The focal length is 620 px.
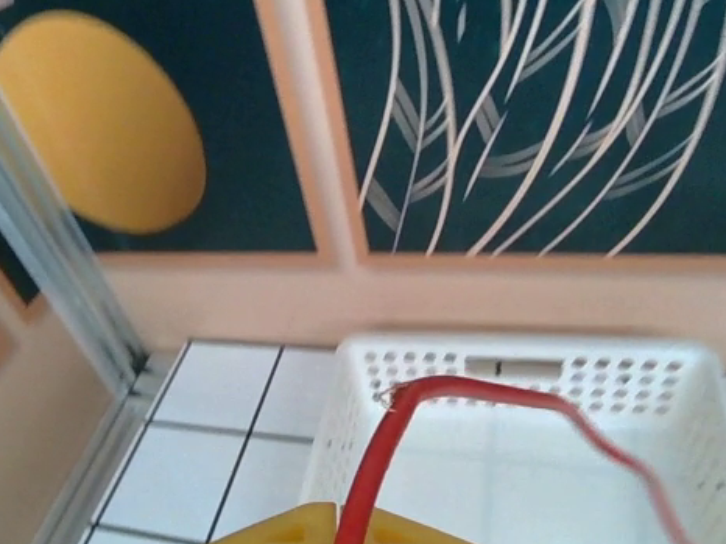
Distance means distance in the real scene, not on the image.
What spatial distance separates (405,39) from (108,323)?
395mm

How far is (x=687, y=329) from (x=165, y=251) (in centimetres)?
42.5

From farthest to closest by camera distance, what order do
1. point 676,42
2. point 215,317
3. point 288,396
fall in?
point 215,317 → point 288,396 → point 676,42

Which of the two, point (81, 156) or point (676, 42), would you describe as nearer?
point (676, 42)

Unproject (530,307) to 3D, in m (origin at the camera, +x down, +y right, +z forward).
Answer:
(0.029, 0.131, 0.492)

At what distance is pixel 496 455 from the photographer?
45.9 centimetres

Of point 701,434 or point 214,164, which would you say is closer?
point 701,434

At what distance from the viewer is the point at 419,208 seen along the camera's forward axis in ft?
1.484

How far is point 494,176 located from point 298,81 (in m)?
0.144

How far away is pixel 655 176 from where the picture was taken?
40.3 centimetres

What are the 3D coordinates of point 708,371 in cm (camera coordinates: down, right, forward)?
(6.4, 22.0, 40.1)

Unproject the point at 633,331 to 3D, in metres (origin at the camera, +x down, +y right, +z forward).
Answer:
(0.046, 0.209, 0.487)

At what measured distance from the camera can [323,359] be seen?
562 mm

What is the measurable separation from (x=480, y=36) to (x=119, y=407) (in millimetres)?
466

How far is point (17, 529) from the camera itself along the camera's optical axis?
0.481 meters

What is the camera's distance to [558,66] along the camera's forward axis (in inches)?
14.54

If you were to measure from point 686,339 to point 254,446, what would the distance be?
0.350m

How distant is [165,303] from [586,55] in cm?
41.0

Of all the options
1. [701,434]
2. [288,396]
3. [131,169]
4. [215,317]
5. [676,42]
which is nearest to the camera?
[676,42]

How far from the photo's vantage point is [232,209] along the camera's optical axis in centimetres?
48.6

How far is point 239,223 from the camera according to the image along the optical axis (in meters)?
0.495

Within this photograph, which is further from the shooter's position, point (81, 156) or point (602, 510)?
point (81, 156)

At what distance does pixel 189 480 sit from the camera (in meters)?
0.483
